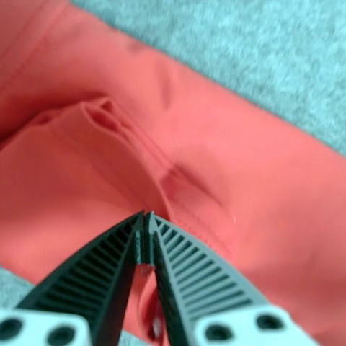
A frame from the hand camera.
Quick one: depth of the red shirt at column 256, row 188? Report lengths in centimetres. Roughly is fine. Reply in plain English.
Depth: 18 cm.

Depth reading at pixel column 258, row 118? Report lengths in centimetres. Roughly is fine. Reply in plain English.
About 17 cm.

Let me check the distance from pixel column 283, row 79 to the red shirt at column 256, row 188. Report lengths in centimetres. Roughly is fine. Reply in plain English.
They're about 6 cm apart.

